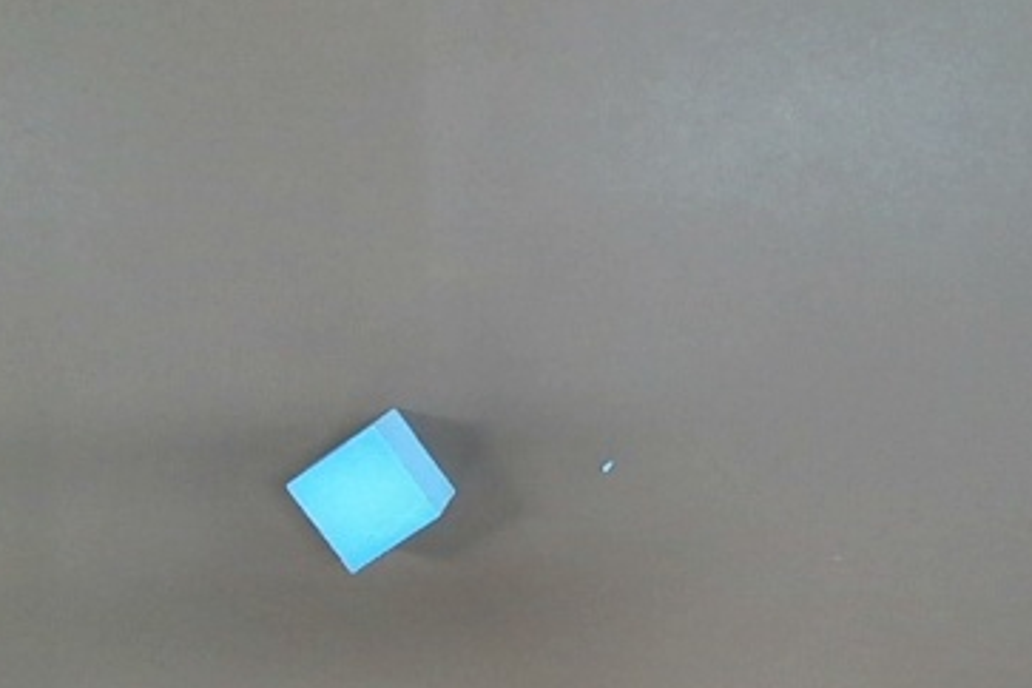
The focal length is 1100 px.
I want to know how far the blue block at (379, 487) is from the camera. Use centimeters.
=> around 58.5 cm
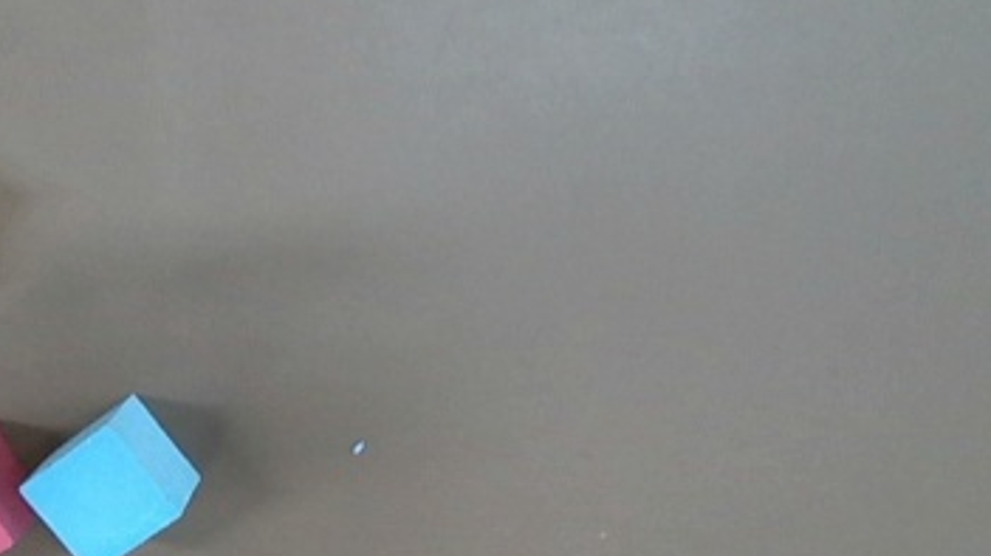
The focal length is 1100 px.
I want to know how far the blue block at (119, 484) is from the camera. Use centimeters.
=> around 55.3 cm
